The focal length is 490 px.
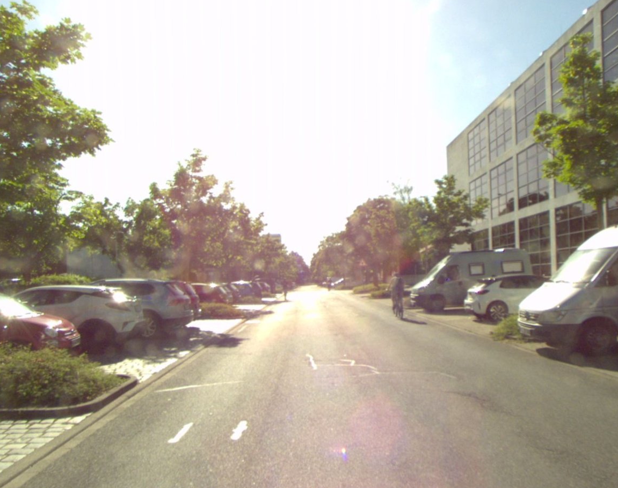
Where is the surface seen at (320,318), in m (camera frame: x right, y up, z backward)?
(0.37, -2.80, -17.72)

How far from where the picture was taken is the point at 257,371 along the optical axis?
345 inches

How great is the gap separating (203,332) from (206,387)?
8.09m

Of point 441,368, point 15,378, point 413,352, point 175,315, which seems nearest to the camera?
point 15,378

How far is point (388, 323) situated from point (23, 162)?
442 inches

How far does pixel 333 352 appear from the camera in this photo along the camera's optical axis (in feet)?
33.8

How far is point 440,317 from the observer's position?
17360mm

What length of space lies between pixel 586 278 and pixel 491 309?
6545 mm

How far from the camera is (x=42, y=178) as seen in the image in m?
7.29

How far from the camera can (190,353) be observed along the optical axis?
11286 millimetres

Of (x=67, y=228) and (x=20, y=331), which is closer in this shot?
(x=20, y=331)

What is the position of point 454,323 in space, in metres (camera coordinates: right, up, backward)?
(4.52, -2.54, -15.17)

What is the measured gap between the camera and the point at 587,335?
870cm

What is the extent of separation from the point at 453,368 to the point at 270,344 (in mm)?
5635

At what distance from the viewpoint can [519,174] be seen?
3626 centimetres

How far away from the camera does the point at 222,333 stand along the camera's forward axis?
15465 millimetres

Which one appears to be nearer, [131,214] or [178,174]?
[178,174]

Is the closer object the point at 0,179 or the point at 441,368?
the point at 0,179

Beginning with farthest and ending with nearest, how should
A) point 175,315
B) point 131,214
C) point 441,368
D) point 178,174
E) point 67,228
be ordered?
point 131,214, point 67,228, point 178,174, point 175,315, point 441,368

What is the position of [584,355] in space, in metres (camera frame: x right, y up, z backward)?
(5.08, -2.08, -8.96)

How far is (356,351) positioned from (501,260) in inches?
500

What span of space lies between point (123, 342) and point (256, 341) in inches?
152

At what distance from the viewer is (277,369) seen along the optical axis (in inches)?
350
